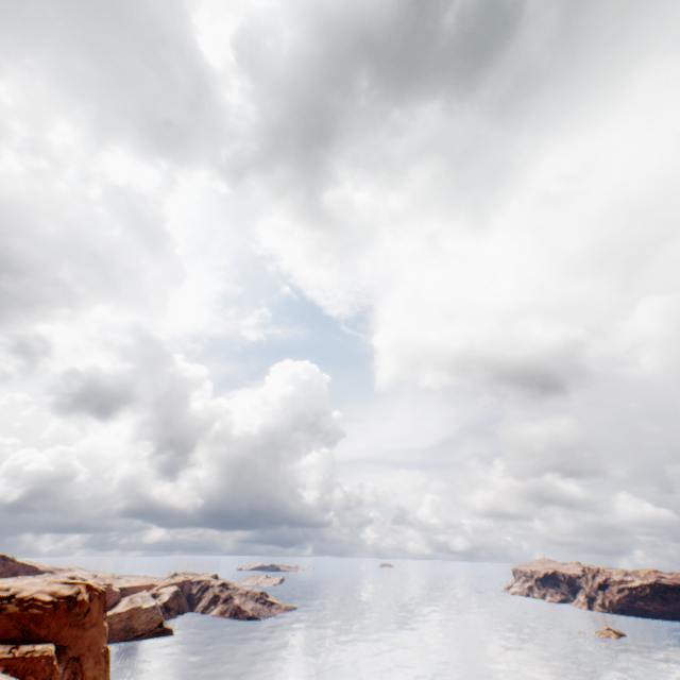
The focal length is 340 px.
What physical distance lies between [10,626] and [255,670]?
58479 millimetres

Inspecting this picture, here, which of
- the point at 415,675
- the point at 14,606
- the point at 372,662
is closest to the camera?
the point at 14,606

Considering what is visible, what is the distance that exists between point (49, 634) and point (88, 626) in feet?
18.2

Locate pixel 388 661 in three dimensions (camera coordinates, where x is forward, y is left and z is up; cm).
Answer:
(7781, -1106, -7356)

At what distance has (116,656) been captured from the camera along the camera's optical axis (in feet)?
256

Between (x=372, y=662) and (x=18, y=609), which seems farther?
(x=372, y=662)

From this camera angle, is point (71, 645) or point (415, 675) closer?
point (71, 645)

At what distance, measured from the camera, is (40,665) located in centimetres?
3066

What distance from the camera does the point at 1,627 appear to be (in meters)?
32.2

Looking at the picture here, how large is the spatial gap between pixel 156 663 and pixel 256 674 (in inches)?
921

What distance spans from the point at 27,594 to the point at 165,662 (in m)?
59.7

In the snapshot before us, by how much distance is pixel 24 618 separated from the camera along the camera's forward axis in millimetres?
33406

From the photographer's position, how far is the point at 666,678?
234 feet

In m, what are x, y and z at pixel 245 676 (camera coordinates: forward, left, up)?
(68.19, 18.86, -67.44)

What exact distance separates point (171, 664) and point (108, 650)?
47.3m

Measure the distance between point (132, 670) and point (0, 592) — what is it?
56.5 meters

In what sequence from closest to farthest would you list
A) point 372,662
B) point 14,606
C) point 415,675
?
1. point 14,606
2. point 415,675
3. point 372,662

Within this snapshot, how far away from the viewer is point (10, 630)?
32375 millimetres

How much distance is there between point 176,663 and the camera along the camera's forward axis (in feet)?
244

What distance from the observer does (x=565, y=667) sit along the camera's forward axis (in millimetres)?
76000

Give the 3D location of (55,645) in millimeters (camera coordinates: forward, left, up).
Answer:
(33812, 28265, -30378)

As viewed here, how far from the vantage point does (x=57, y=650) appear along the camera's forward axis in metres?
33.6

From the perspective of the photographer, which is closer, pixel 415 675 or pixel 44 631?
pixel 44 631
